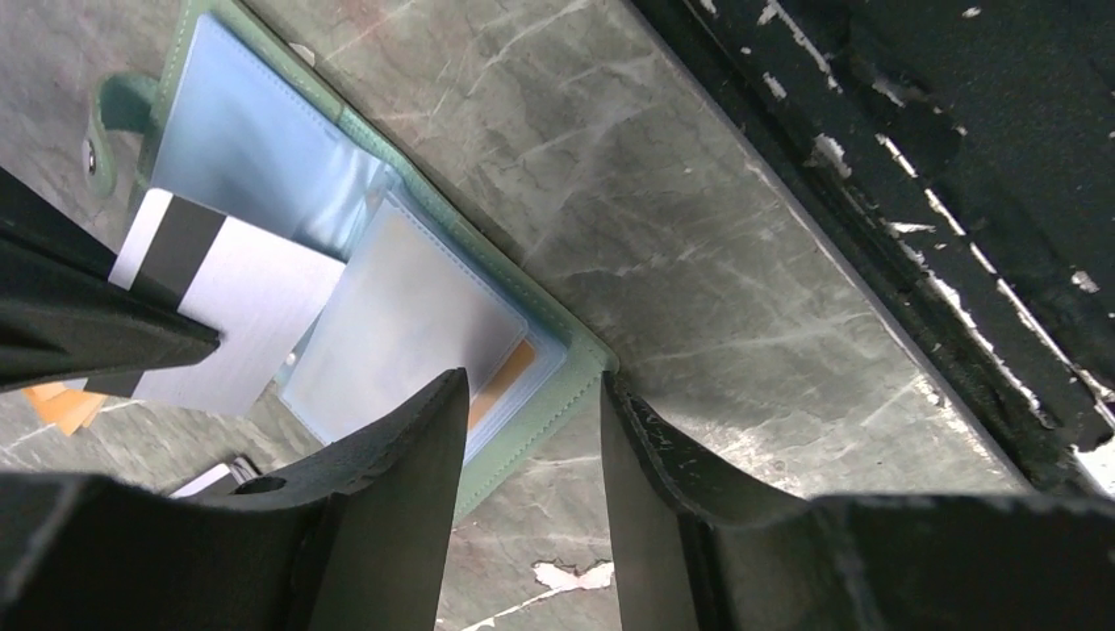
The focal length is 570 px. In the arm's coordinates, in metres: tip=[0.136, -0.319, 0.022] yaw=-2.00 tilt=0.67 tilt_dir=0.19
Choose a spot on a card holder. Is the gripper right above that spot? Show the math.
Card holder: pixel (308, 207)
Spot straight below the gripper: (547, 372)
Gap right in the picture ~ -0.074 m
Gap up in the picture ~ 0.041 m
Picture right, in the arm's axes = (cos(yaw), sin(yaw)) = (cos(-2.00), sin(-2.00)) = (-0.416, -0.909)
Picture up, in the arm's axes = (-sin(yaw), cos(yaw)) = (0.909, -0.416)
Move = gap right * picture right + gap up * picture up = -0.074 * (-0.416, -0.909) + 0.041 * (0.909, -0.416) = (0.068, 0.050) m
New position = tip + move = (0.136, -0.319) + (0.068, 0.050) = (0.204, -0.269) m
Distance to move = sqrt(0.068**2 + 0.050**2) = 0.084 m
Lined up (within 0.02 m)? 0.084 >= 0.02, so no
